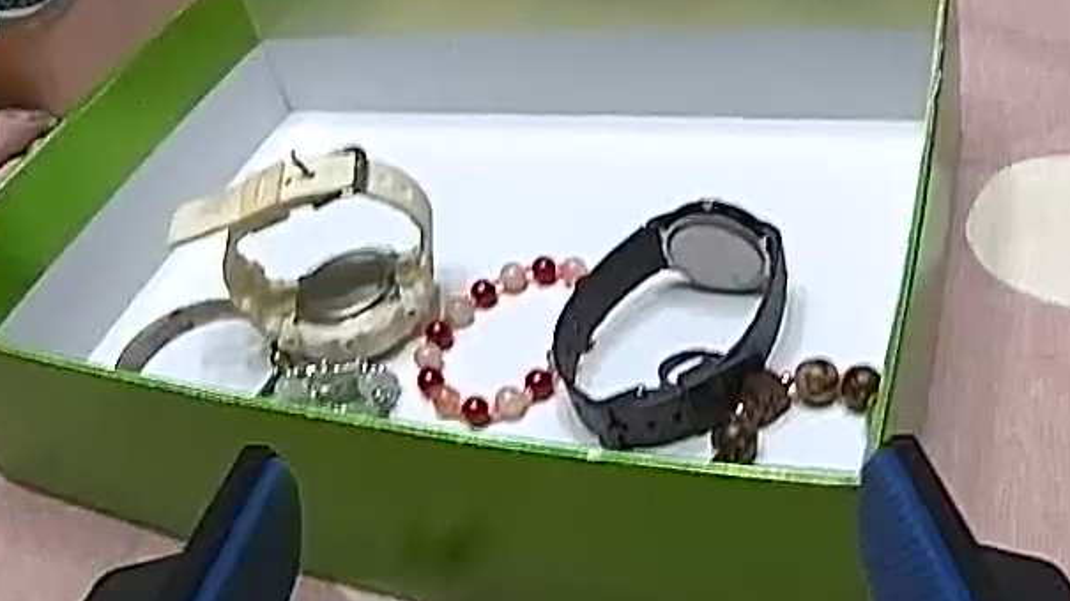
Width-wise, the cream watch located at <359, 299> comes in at 7 cm.
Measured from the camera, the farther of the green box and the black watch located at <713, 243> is the green box.
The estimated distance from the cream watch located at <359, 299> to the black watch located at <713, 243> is 11 cm.
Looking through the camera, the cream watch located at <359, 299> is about 32 cm away.
